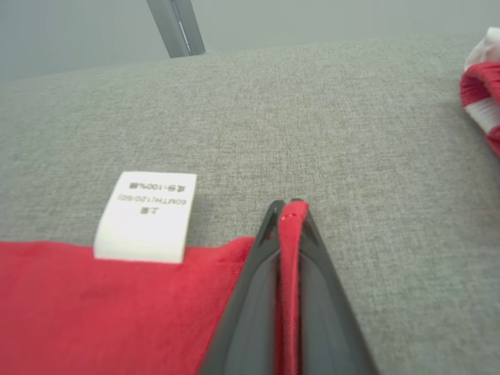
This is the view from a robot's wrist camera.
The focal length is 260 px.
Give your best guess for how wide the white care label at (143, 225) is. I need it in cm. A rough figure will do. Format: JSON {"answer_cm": 3}
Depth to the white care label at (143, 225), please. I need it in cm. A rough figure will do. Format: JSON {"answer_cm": 8}
